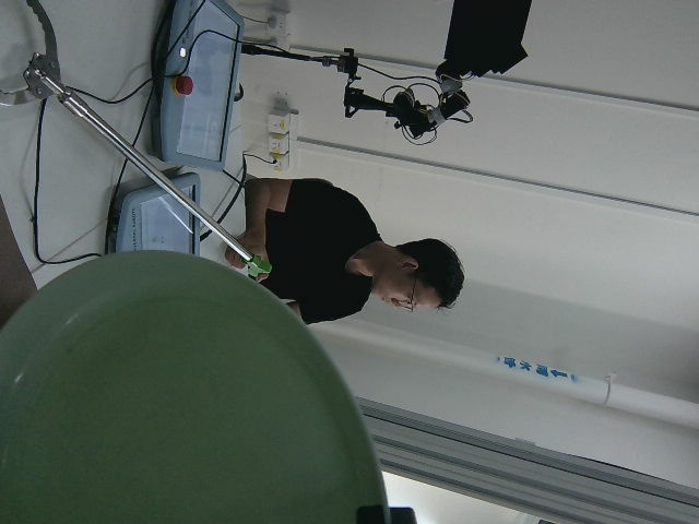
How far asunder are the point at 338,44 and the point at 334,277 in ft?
4.011

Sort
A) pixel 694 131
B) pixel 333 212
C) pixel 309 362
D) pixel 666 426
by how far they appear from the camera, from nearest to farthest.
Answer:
pixel 309 362
pixel 333 212
pixel 694 131
pixel 666 426

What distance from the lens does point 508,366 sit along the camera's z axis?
2.509 m

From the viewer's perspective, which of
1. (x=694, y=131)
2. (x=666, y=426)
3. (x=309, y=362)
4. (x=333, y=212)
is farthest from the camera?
(x=666, y=426)

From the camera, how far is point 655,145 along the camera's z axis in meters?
2.074

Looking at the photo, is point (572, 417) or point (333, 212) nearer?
point (333, 212)

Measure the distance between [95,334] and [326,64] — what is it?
102.5cm

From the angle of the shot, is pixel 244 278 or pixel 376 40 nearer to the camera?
pixel 244 278

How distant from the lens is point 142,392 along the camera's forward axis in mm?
218

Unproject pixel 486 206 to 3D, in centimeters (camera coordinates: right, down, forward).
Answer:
(65.2, -27.2, 241.3)

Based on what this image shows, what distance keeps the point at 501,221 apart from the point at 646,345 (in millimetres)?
1011

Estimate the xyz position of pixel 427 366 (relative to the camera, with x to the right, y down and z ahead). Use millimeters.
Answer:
(415, 544, 2696)

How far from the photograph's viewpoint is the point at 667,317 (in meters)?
2.466

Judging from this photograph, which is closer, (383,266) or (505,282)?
(383,266)

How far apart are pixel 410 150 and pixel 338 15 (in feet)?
2.174

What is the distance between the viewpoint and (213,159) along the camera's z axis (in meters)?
0.979

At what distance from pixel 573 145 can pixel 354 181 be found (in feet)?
3.317

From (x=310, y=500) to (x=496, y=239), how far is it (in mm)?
2413

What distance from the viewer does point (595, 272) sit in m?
2.440

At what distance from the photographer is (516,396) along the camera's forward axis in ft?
8.543

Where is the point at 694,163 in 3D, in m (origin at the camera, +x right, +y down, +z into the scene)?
(1.413, -0.414, 2.071)

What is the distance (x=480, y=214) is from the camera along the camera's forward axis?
2.443 meters

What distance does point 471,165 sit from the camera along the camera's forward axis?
2328 millimetres
